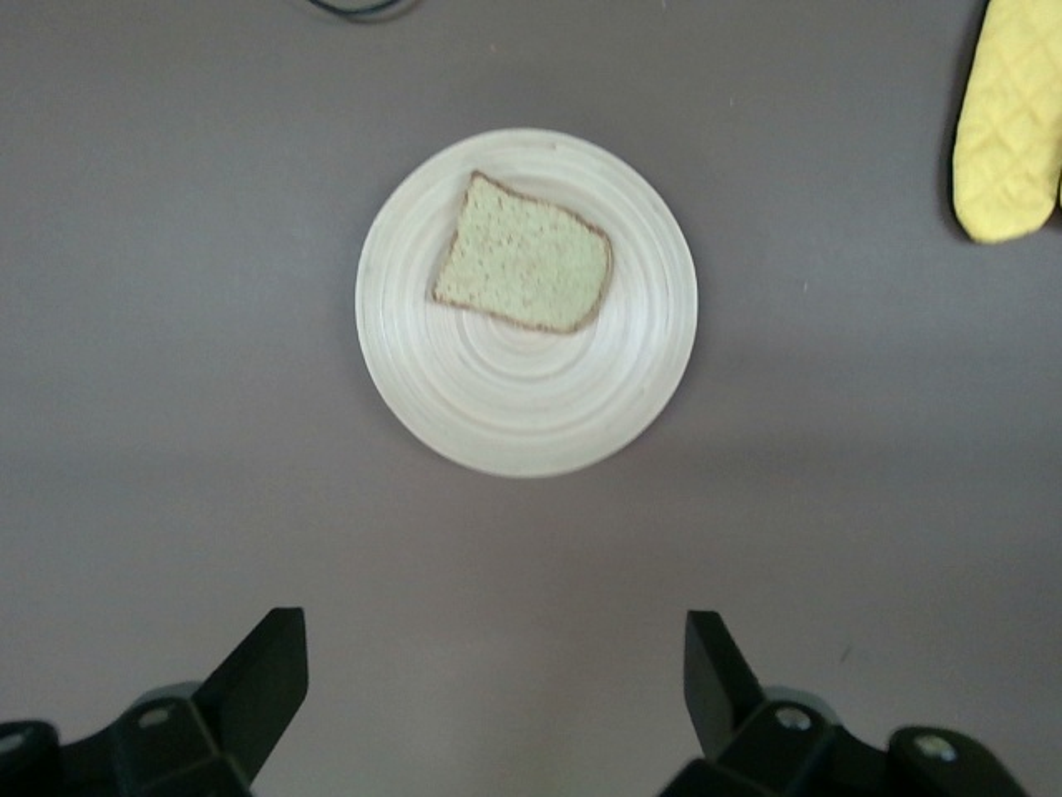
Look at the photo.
In reality, the plate at pixel <510, 399> is 300 millimetres wide.
The span of the slice at pixel <528, 264> from edge to edge is 139 millimetres.
